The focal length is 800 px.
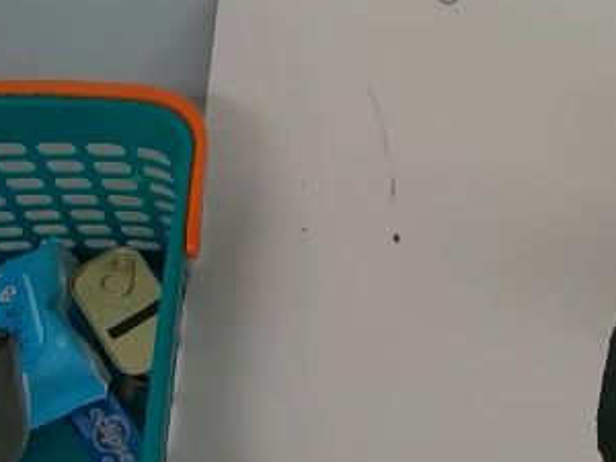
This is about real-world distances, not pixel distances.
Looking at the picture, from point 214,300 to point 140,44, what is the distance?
0.289 metres

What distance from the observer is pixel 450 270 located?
19.24 inches

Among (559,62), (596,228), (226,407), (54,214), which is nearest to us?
(226,407)

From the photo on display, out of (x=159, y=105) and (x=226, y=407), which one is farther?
(x=159, y=105)

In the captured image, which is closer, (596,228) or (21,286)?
(596,228)

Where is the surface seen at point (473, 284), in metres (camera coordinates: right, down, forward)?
(0.101, 0.033, 0.483)

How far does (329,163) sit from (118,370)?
229mm

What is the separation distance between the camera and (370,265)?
1.619 ft

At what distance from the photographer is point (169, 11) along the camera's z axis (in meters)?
0.651

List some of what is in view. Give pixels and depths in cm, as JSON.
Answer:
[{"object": "golden can", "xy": [118, 304], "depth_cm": 59.2}]

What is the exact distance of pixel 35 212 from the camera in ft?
2.010

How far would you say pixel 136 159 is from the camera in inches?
21.76

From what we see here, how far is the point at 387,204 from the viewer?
20.26 inches

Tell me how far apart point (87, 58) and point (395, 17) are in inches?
10.75

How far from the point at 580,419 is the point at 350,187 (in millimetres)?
202

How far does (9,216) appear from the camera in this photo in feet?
2.023

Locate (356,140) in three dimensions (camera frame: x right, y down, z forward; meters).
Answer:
(0.033, -0.060, 0.540)

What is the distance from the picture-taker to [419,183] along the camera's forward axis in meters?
0.521
